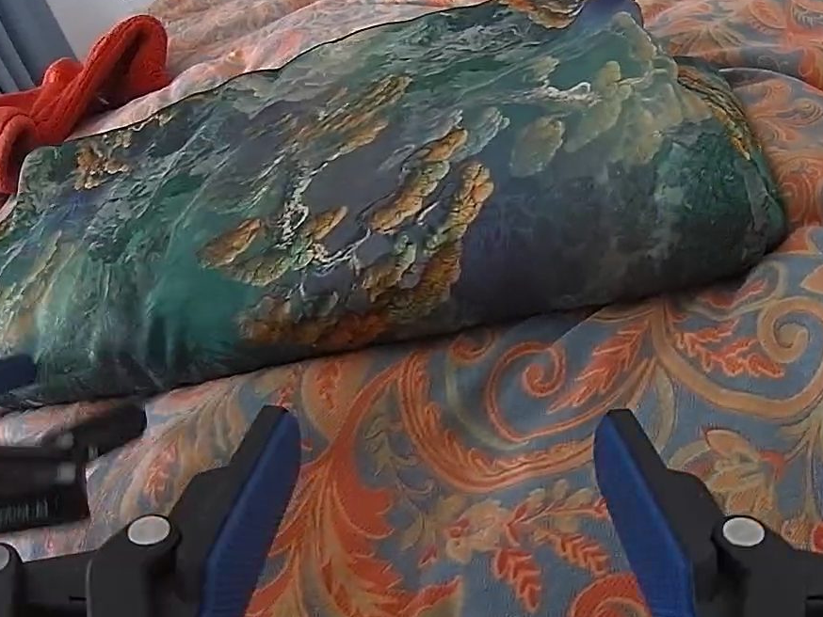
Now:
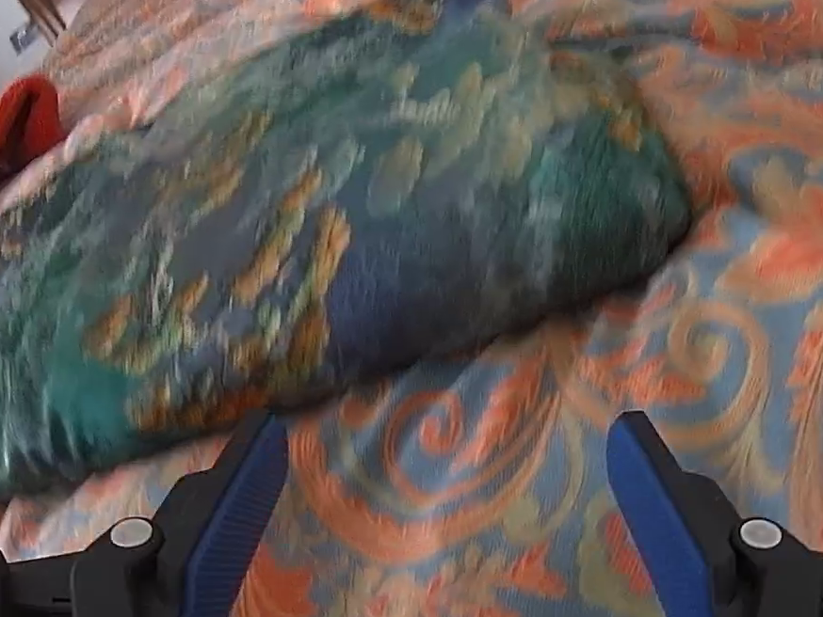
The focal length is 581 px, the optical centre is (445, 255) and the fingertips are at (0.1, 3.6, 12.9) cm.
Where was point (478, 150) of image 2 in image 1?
[615, 136]
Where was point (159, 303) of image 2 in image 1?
[291, 227]
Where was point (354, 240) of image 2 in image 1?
[495, 194]
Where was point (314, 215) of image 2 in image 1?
[459, 168]
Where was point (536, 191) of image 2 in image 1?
[662, 177]
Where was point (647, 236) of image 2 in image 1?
[751, 234]
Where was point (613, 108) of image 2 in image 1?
[729, 122]
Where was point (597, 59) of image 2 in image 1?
[713, 80]
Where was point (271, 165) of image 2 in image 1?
[414, 120]
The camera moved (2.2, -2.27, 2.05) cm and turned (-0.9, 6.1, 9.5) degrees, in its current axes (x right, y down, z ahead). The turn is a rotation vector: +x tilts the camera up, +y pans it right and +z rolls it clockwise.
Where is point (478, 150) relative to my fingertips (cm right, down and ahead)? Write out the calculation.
In image 1: (615, 136)
Lens distortion: too large to triangulate
Depth by eye ~ 20.4 cm
Right of the camera = (x - centre x) * depth / focal length = (478 - 445) * 20.4 / 581 = 1.2 cm
Down from the camera = (y - centre y) * depth / focal length = (150 - 255) * 20.4 / 581 = -3.7 cm
Offset = (right, down, depth) - fingertips = (1.2, -3.7, 20.4) - (0.1, 3.6, 12.9) = (1.1, -7.3, 7.5) cm
If I closed now, would that point be between the fingertips? no
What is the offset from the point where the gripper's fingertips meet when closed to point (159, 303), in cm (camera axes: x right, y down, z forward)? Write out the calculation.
In image 1: (291, 227)
Lens distortion: too large to triangulate
Depth by eye ~ 22.1 cm
Right of the camera ~ -11.9 cm
Down from the camera ~ 2.0 cm
Offset = (right, down, depth) - fingertips = (-11.9, 2.0, 22.1) - (0.1, 3.6, 12.9) = (-12.0, -1.6, 9.2) cm
If I closed now, would that point be between the fingertips? no
